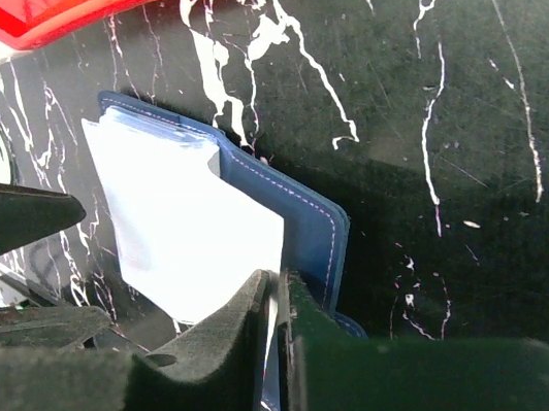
The camera is separated from pixel (483,171) by 0.12 m.
As for pixel (210,180) and pixel (514,191), the farther away is pixel (210,180).
Looking through the camera, pixel (452,75) is about 0.12 m away.
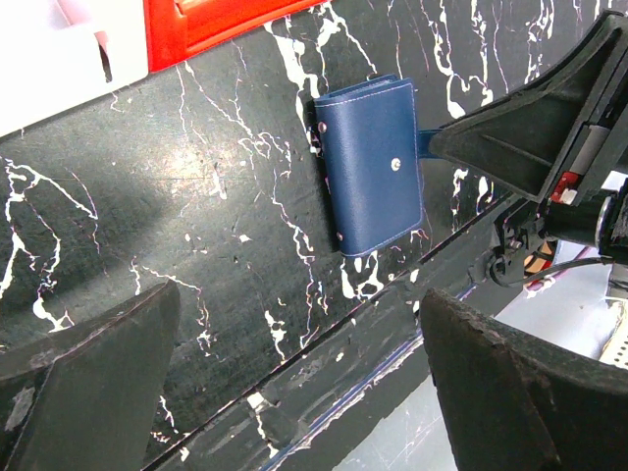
The camera is separated from pixel (208,64) by 0.21 m.
As for pixel (89,135) and pixel (36,82), the farther away is pixel (89,135).
Looking through the camera, pixel (310,120) is about 0.26 m away.
